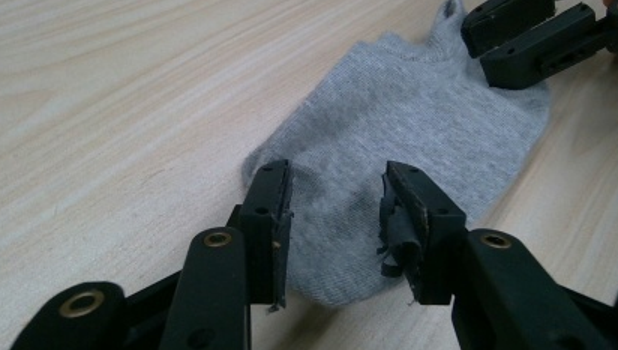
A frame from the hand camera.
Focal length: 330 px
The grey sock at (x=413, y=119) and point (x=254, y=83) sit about 0.07 m from each other.
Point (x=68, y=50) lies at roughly 0.14 m from the camera.
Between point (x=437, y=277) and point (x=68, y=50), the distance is 0.17 m.
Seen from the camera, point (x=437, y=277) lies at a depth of 0.07 m.
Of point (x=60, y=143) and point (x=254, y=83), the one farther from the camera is point (x=254, y=83).
